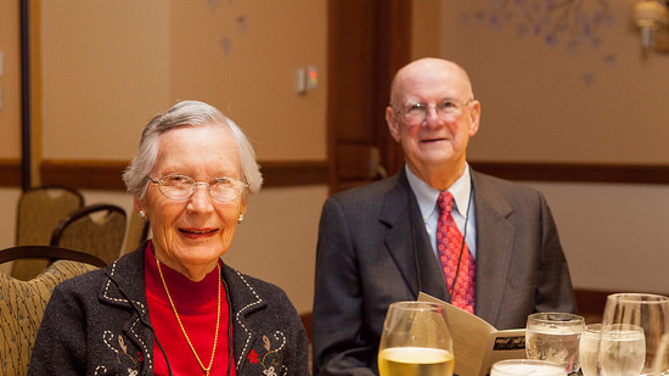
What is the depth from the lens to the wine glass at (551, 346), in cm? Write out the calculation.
Edges: (568, 313), (568, 374)
Real size across the line of sight ≈ 9.2 cm
Size in pixels = 374 − 313 = 61 px
Focal length ≈ 870 px
Distance from the camera = focal length × real size ÷ size in pixels = 870 × 9.2 ÷ 61 = 131.2 cm
